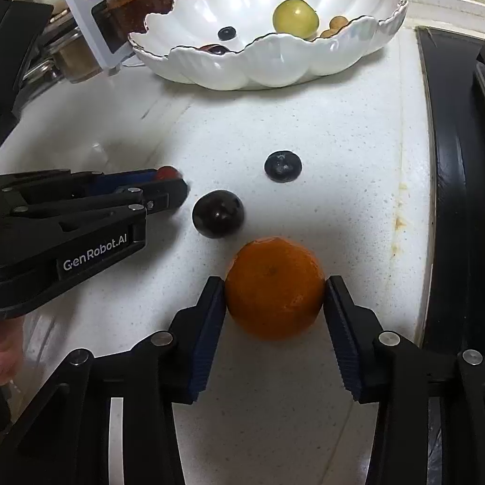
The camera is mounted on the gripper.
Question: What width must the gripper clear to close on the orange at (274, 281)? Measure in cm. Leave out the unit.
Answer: 4.0

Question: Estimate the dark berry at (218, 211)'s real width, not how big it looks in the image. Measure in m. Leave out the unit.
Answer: 0.029

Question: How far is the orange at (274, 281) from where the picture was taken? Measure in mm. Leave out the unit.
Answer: 109

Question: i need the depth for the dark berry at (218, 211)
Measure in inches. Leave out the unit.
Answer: 5.9

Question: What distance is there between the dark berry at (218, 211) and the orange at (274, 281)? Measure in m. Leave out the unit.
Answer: 0.057

